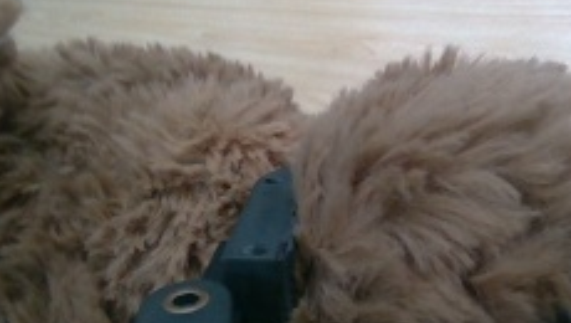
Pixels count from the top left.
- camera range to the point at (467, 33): 334 mm
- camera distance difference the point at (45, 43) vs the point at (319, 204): 423 mm
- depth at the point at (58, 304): 101 mm
